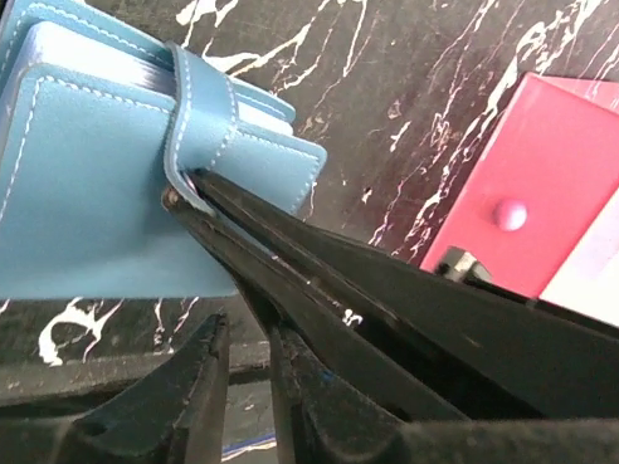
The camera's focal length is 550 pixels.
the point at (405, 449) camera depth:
0.036 metres
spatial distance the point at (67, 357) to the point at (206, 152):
0.110 metres
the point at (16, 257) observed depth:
0.128 metres
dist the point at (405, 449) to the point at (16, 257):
0.121 metres
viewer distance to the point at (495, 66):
0.296 metres
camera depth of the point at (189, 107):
0.135 metres
